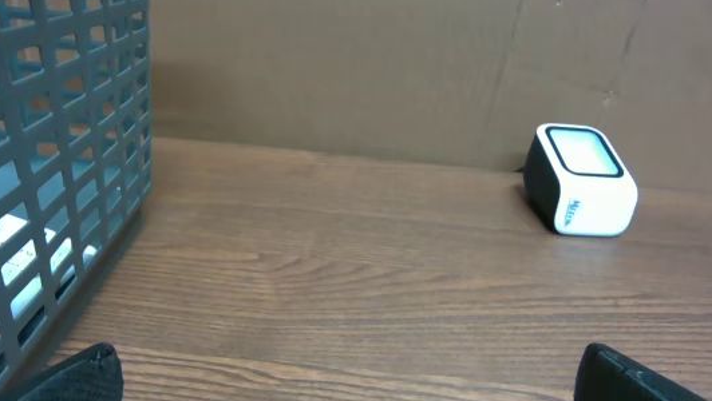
farther from lens, the point at (590, 106) or the point at (119, 356) = point at (590, 106)
the point at (23, 161)/the point at (596, 259) closer to camera = point at (23, 161)
lens-to-point at (692, 43) distance (centimeters) = 55.2
the point at (688, 314) depth estimate (centimeters) = 38.3
the point at (265, 361) depth value (centimeters) = 29.2
